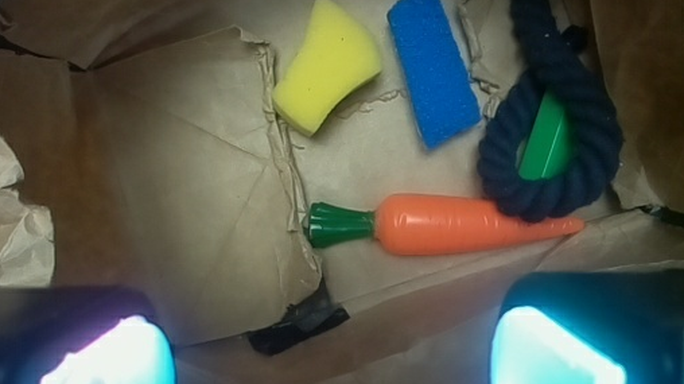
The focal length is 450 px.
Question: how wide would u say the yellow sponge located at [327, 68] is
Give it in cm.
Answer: Approx. 3.1 cm

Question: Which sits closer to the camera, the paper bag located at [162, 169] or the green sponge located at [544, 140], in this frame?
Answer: The green sponge

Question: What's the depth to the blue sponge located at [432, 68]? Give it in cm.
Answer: Approx. 20.0 cm

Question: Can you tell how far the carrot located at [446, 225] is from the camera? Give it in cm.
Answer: Approx. 20.2 cm

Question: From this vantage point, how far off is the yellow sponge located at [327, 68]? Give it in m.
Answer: Approx. 0.195 m

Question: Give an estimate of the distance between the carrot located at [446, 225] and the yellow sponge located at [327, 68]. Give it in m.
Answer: Approx. 0.089 m

